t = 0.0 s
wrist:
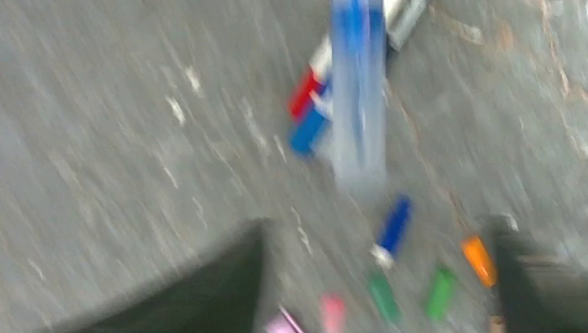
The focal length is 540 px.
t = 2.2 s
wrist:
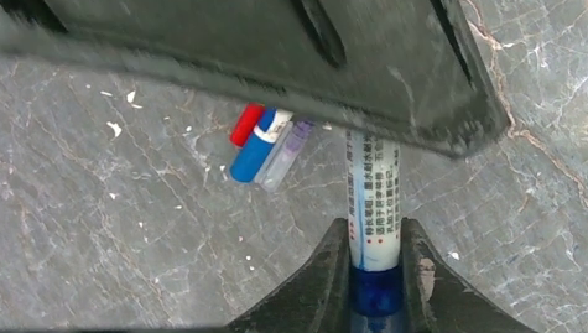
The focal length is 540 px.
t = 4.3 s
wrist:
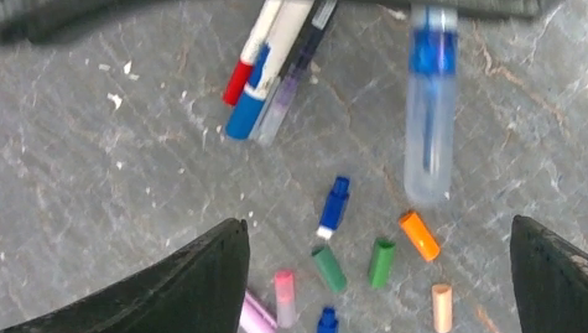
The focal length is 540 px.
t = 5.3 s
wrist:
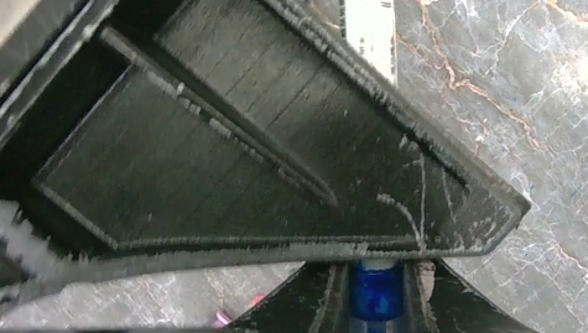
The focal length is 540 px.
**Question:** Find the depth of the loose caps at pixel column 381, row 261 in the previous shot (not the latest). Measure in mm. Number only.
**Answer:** 338

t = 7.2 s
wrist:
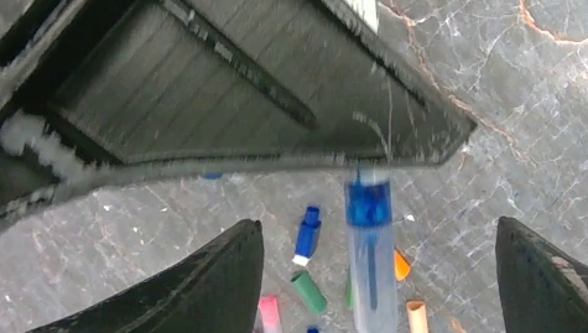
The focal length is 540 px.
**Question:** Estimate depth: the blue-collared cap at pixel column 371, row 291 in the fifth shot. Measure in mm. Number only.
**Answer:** 141

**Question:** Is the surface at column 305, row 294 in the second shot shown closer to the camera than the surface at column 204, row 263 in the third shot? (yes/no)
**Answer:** yes

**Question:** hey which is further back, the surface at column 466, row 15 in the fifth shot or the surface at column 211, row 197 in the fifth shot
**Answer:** surface at column 211, row 197 in the fifth shot

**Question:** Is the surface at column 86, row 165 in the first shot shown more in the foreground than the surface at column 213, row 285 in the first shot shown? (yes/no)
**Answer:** no

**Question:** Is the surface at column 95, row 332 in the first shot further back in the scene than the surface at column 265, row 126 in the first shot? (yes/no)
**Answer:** no

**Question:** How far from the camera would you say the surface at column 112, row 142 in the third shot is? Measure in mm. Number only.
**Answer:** 393

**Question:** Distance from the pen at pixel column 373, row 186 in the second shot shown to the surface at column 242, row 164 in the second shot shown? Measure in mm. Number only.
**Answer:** 220

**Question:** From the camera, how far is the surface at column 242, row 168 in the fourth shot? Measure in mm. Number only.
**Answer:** 100

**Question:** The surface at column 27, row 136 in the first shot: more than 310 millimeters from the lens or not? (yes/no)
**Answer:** yes

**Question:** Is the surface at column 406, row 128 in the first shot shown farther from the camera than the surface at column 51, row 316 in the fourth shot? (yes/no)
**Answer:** no

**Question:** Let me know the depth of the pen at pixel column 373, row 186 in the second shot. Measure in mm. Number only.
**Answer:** 108

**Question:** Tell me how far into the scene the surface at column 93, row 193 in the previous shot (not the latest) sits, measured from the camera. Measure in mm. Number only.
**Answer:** 104

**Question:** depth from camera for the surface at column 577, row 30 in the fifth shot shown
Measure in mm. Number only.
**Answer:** 269

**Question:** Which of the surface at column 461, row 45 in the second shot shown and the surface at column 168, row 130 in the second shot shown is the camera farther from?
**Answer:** surface at column 168, row 130 in the second shot shown

